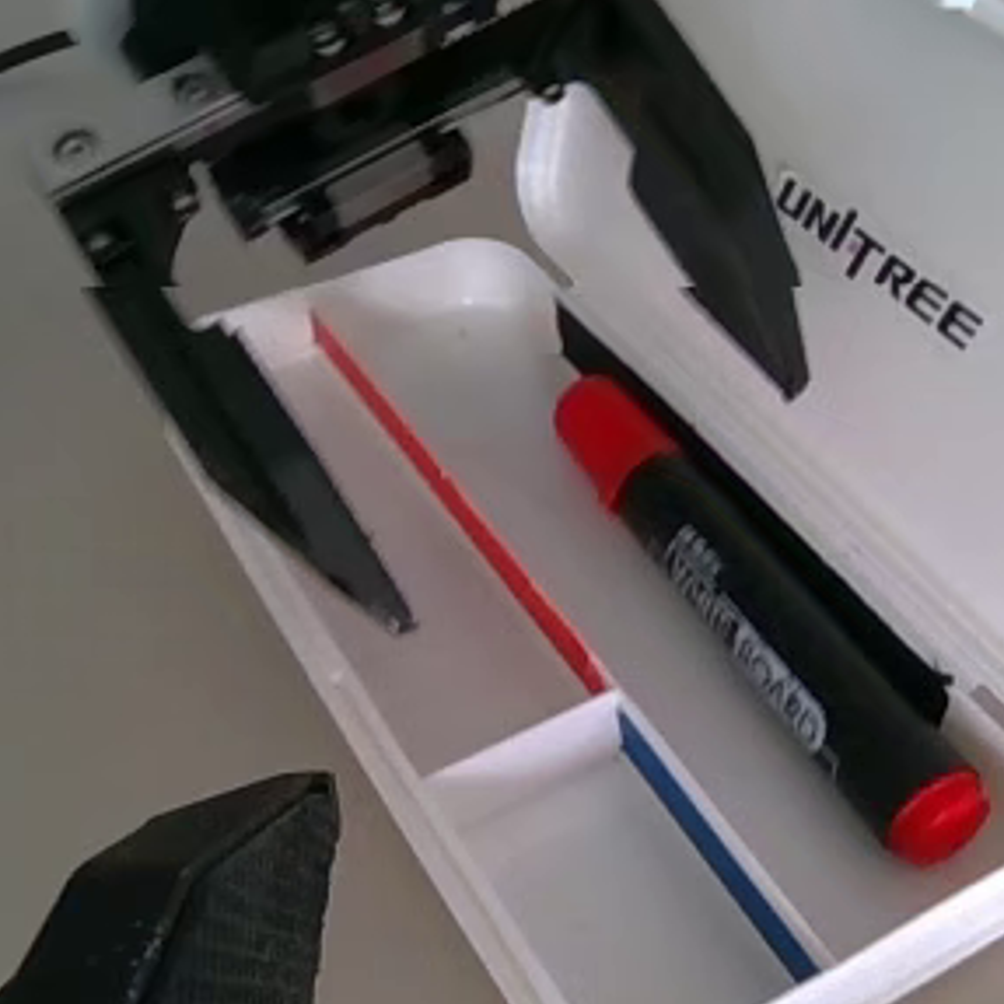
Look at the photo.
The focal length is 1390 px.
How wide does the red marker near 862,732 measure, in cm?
1.8 cm
